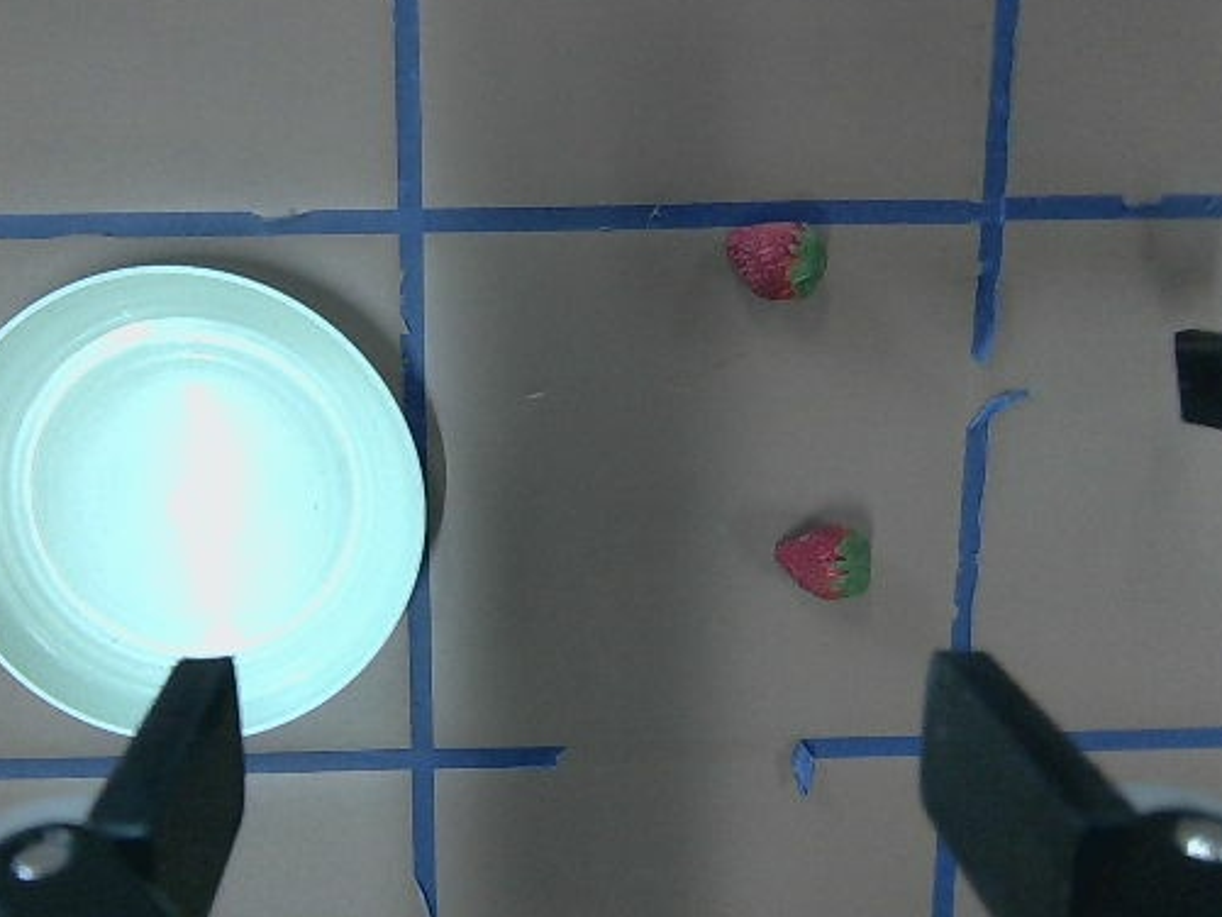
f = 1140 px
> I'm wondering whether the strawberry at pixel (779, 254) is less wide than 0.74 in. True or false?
false
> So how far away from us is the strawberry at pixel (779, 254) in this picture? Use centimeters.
around 43.7 cm
